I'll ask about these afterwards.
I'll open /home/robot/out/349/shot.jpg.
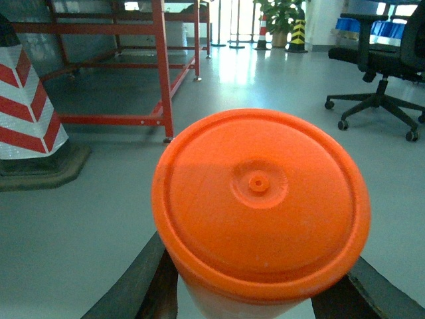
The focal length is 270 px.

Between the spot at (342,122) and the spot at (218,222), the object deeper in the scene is the spot at (342,122).
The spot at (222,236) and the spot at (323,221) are 0.023m apart.
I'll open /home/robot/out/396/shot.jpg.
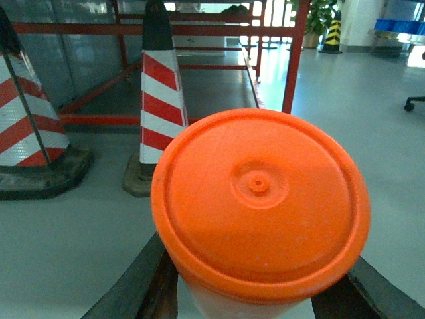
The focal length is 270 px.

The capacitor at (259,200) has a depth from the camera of 0.064m.
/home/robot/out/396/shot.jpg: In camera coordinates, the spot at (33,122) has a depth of 0.971m.
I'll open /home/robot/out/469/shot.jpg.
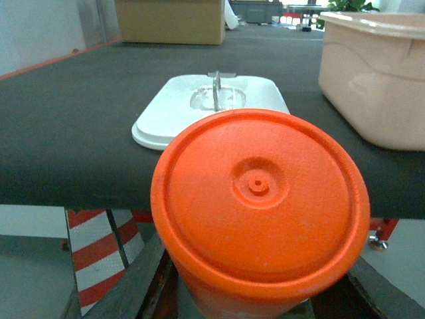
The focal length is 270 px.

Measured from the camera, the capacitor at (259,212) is 0.060m away.
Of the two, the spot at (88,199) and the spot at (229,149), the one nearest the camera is the spot at (229,149).
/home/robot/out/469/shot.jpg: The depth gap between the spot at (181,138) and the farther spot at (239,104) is 0.416m.
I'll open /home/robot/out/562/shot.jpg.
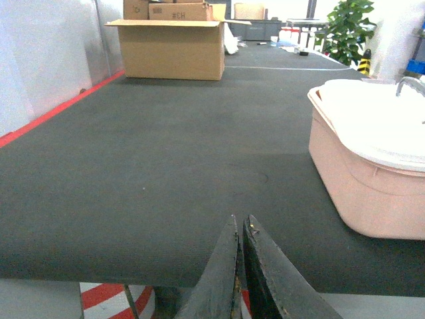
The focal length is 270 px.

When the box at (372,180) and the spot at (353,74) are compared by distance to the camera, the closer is the box at (372,180).
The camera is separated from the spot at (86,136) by 0.714m.
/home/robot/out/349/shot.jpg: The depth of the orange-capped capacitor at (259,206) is 0.061m.
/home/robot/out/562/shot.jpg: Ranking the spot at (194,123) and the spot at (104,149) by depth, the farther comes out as the spot at (194,123).
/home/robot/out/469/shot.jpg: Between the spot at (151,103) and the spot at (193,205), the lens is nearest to the spot at (193,205).
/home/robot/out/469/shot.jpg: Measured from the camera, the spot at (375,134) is 0.344m away.
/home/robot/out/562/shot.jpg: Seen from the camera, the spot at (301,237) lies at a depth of 0.409m.
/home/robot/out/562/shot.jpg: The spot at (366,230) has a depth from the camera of 0.385m.
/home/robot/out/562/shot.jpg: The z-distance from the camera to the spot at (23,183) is 0.521m.
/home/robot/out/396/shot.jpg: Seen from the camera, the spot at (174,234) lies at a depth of 0.062m.
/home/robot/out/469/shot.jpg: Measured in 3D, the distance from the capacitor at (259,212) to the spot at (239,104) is 0.439m.
